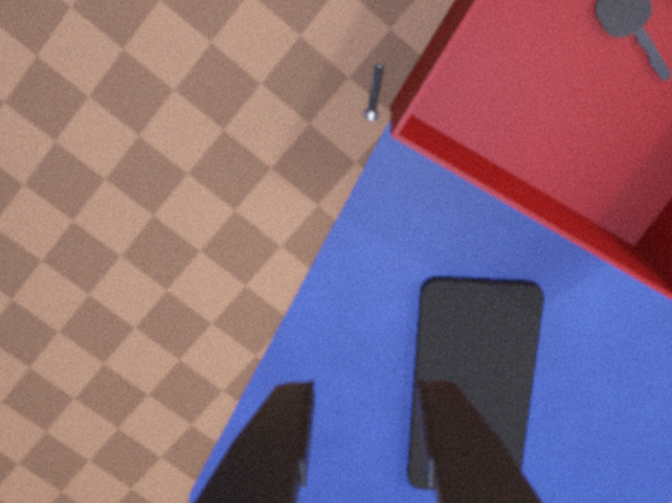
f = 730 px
[request] Give me the depth of the surface at 255,90.
[reply] 41.1 cm
[request] Find the depth of the bolt at 374,93.
[reply] 40.0 cm
[request] Tell me which of the key at 629,19 and the phone at 478,353 sits nearer to the lens.
[reply] The key
[request] Please tell me whether the surface at 174,114 or the surface at 152,359 is farther from the camera.
[reply] The surface at 152,359
[request] At what distance from the camera does the surface at 538,464 appear?
[reply] 49.8 cm
[request] I need to know: is the surface at 257,217 over 90 cm from the camera? Write 1 for yes and 0 for no.
[reply] 0
